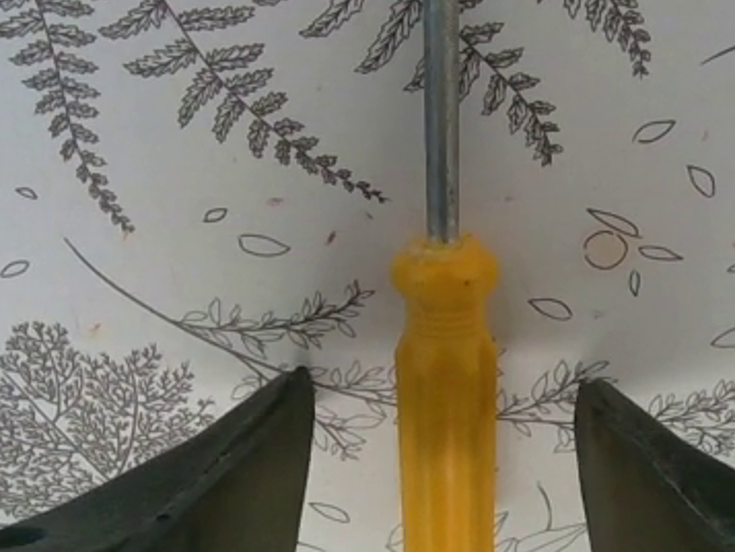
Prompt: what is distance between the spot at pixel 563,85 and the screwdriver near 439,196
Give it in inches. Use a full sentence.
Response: The straight-line distance between the spot at pixel 563,85 and the screwdriver near 439,196 is 1.0 inches.

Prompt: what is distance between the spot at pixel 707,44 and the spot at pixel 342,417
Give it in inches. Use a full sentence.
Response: The straight-line distance between the spot at pixel 707,44 and the spot at pixel 342,417 is 3.6 inches.

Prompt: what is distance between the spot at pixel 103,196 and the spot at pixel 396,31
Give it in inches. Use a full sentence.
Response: The straight-line distance between the spot at pixel 103,196 and the spot at pixel 396,31 is 2.2 inches.

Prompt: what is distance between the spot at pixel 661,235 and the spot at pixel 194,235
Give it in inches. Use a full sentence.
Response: The straight-line distance between the spot at pixel 661,235 and the spot at pixel 194,235 is 3.1 inches.

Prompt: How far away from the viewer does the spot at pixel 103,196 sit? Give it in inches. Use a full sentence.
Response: The spot at pixel 103,196 has a depth from the camera of 5.5 inches.

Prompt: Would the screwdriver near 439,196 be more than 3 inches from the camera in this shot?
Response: yes

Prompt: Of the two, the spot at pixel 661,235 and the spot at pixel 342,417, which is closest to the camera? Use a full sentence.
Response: Between the spot at pixel 661,235 and the spot at pixel 342,417, the one that comes first in depth is the spot at pixel 661,235.

